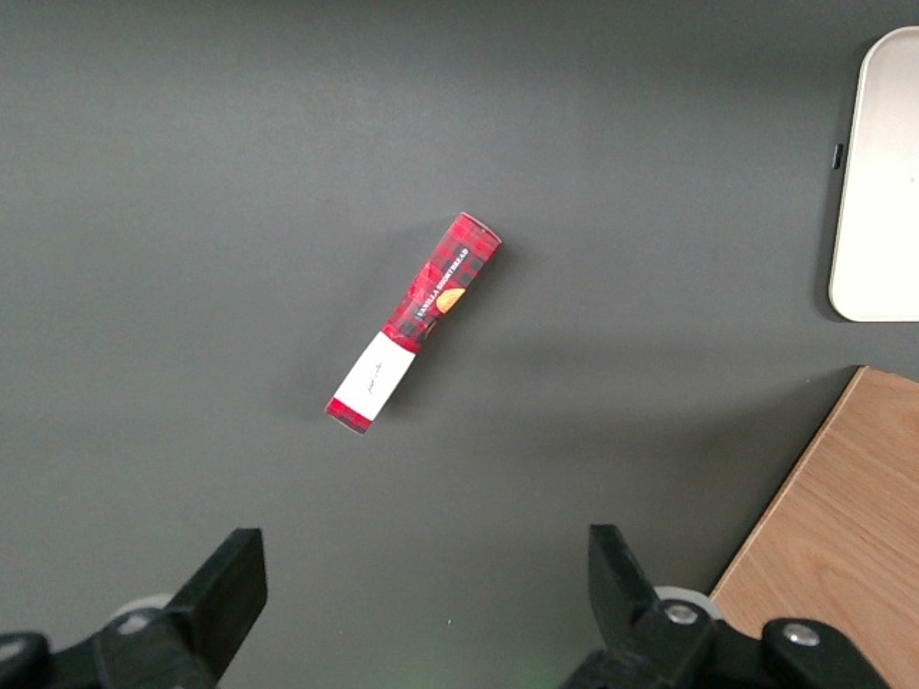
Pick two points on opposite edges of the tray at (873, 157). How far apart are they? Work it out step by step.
True size ≈ 25.5 cm
Opposite edges: (873, 45), (873, 322)
Size in the image = 322 − 45 = 277 px
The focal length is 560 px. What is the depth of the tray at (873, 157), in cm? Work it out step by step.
Depth = focal length × true size / size in the image = 560 × 25.5 / 277 = 51.6 cm
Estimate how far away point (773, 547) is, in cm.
57.4
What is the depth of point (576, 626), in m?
0.666
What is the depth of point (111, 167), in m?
0.516
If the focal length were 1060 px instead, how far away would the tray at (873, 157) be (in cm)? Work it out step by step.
Depth = focal length × true size / size in the image = 1060 × 25.5 / 277 = 97.6 cm
